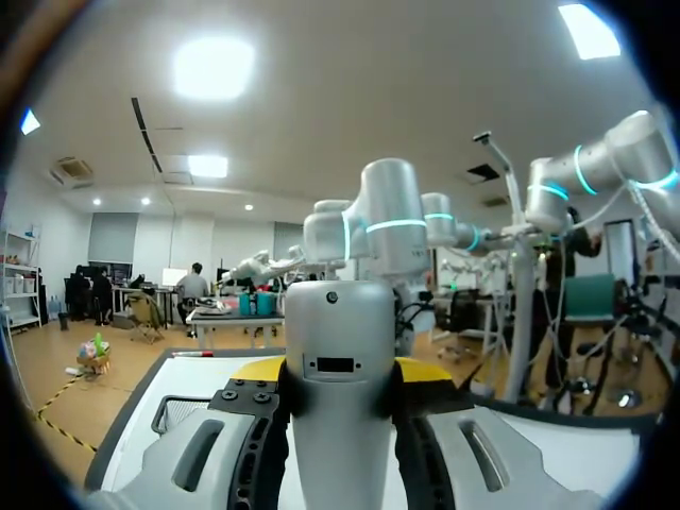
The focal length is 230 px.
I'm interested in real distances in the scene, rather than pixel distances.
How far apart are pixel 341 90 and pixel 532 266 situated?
196.8 cm

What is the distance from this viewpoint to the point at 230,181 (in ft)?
10.694

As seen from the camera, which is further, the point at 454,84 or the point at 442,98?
the point at 442,98

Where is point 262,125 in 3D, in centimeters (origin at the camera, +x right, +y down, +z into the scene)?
(-90.3, -150.0, 201.2)

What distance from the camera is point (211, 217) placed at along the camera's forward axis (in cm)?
431.5

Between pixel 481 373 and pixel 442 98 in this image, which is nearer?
pixel 442 98

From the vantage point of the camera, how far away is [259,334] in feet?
12.475

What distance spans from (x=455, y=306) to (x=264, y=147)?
10.135 feet

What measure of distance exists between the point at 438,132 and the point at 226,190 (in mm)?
3438

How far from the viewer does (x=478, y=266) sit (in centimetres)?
303.9

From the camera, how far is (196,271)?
329.9 centimetres

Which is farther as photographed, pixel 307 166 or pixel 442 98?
pixel 307 166

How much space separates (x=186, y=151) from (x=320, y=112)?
1877 mm

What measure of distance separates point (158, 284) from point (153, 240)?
3.172 feet

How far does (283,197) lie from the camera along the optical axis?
13.330ft

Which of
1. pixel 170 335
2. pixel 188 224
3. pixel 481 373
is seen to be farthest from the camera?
pixel 188 224

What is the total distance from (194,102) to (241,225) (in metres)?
3.496

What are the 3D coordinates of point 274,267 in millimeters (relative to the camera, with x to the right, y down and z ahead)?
(-530, 31, 1629)

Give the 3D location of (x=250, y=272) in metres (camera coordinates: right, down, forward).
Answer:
(-0.724, 0.072, 1.604)

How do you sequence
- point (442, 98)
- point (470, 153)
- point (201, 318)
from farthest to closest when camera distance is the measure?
point (470, 153)
point (442, 98)
point (201, 318)

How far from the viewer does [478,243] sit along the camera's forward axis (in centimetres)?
82.7

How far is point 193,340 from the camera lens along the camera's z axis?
9.507 ft

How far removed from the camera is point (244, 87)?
4.577 feet
